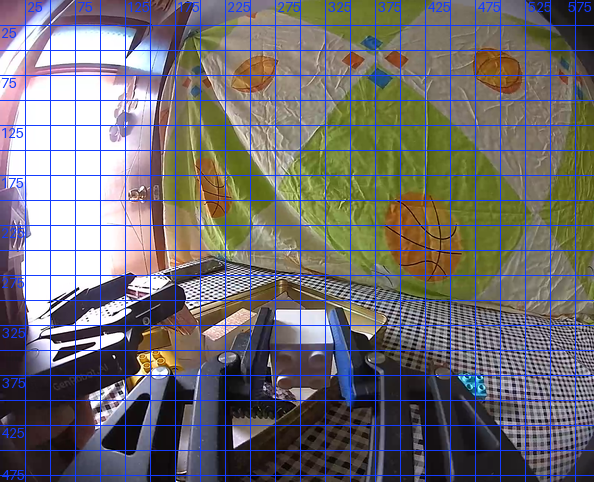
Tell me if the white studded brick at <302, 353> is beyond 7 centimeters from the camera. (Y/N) Y
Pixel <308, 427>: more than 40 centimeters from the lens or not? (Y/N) N
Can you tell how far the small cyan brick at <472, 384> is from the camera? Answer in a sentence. The distance from the camera to the small cyan brick at <472, 384> comes out to 14.8 centimeters.
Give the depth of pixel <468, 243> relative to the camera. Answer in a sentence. The distance from the camera to pixel <468, 243> comes out to 32.7 centimeters.
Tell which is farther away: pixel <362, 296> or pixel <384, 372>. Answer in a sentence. Of pixel <362, 296> and pixel <384, 372>, the one farther from the camera is pixel <362, 296>.
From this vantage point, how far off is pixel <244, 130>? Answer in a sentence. In this image, the depth of pixel <244, 130> is roughly 47.2 centimeters.
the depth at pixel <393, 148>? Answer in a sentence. From the viewpoint of this photo, pixel <393, 148> is 35.0 centimeters away.
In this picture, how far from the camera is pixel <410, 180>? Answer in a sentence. Pixel <410, 180> is at a depth of 35.2 centimeters.
